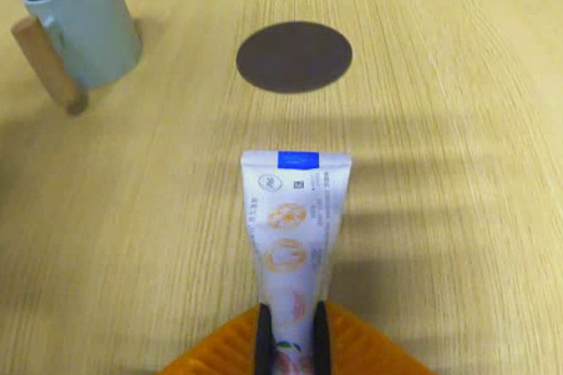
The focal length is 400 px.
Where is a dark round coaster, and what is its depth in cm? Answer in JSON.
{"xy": [293, 56], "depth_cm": 32.1}
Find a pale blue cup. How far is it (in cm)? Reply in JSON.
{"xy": [84, 23], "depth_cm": 27.3}
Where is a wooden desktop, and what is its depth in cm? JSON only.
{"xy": [507, 199], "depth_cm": 22.0}
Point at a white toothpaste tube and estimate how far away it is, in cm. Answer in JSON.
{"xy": [293, 212], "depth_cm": 15.0}
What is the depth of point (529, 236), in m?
0.202
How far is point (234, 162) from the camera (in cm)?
25.6
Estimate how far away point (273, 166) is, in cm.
15.9
